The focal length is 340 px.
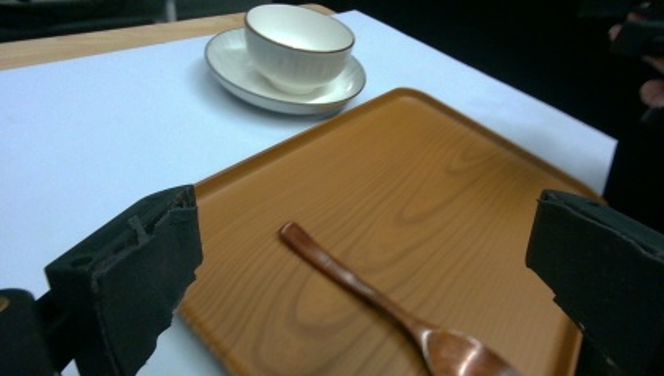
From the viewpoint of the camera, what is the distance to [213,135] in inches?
12.36

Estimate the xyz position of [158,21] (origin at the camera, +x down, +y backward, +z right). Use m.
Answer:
(-0.907, -1.828, -0.938)

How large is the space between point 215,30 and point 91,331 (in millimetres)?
552

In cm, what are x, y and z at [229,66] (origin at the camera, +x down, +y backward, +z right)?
(-13.7, -38.1, -11.5)

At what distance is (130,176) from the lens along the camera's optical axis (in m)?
0.260

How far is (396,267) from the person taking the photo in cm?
24.9

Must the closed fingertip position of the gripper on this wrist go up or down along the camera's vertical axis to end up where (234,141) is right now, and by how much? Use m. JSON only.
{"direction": "up", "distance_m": 0.051}

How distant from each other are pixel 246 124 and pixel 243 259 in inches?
6.21

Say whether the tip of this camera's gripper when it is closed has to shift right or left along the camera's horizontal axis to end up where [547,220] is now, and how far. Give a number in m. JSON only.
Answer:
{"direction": "right", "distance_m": 0.044}

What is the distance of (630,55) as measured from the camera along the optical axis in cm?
26.5

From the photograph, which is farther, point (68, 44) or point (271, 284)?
point (68, 44)

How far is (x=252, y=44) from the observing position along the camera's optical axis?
0.326 metres

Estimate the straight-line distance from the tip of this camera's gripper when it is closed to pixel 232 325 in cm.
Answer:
12.6

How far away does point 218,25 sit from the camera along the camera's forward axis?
535 mm

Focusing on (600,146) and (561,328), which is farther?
(600,146)

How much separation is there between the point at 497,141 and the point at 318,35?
0.246m

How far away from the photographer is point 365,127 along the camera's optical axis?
37.3 centimetres

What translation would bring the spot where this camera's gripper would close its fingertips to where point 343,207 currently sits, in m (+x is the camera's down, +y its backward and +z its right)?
(0.008, -0.167, 0.000)

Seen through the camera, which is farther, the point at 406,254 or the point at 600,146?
the point at 600,146

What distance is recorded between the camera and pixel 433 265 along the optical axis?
0.841 ft

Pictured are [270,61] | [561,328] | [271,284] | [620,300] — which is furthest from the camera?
[270,61]

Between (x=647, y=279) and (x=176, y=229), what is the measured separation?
0.093 meters

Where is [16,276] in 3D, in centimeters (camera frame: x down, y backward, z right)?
(5.0, -19.1, -17.8)

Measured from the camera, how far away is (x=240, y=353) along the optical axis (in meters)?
0.185

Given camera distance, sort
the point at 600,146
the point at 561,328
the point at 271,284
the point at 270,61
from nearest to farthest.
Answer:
the point at 271,284, the point at 561,328, the point at 270,61, the point at 600,146
